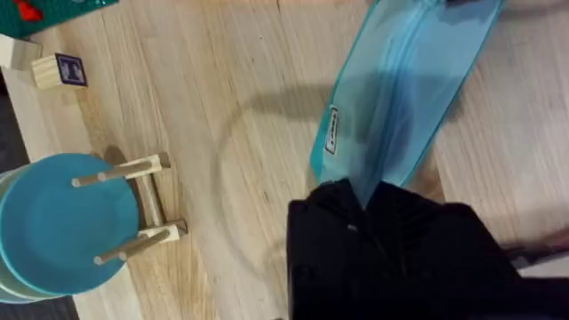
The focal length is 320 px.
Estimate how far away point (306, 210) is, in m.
0.148
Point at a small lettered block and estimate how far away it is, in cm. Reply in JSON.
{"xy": [68, 68], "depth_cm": 30.9}
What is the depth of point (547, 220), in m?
0.243
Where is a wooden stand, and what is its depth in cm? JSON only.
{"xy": [154, 201], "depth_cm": 31.8}
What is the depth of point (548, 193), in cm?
24.1
